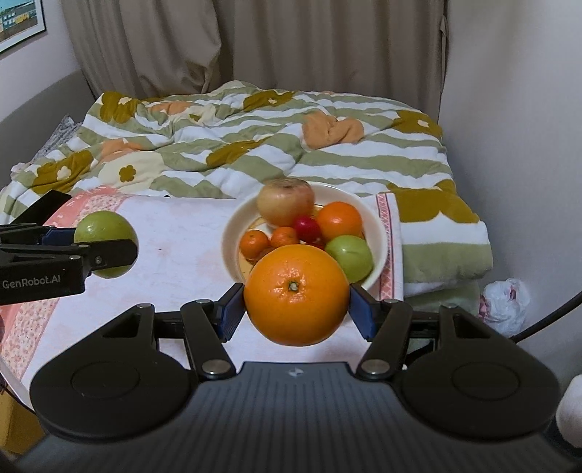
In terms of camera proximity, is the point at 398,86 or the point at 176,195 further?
the point at 398,86

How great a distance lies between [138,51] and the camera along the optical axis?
1103mm

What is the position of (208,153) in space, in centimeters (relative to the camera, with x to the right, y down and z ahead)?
(-28.2, -23.2, 84.4)

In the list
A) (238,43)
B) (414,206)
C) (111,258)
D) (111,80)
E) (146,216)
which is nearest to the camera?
(111,258)

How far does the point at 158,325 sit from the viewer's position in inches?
3.27

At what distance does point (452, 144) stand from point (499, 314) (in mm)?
788

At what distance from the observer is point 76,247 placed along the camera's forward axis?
0.117 meters

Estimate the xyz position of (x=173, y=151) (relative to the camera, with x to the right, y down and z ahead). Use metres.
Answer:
(-0.439, -0.263, 0.897)

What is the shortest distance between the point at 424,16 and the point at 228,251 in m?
1.361

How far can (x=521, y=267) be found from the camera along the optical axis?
0.522 metres

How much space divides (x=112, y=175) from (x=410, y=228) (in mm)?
926

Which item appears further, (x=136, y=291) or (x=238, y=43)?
(x=238, y=43)

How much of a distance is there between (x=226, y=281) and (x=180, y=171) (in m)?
0.620

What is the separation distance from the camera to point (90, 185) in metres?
0.788

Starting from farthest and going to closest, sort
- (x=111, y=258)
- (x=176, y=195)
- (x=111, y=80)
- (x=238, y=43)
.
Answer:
1. (x=111, y=80)
2. (x=238, y=43)
3. (x=176, y=195)
4. (x=111, y=258)

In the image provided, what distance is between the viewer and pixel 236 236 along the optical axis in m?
0.344

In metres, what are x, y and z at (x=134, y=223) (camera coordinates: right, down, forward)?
(-0.265, -0.001, 0.396)

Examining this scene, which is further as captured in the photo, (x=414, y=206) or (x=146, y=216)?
(x=414, y=206)

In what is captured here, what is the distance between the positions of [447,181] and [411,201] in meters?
0.199

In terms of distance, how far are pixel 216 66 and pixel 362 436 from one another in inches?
59.28

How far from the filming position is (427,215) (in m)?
0.488

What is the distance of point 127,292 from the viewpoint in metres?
0.306

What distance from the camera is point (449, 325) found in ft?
0.235
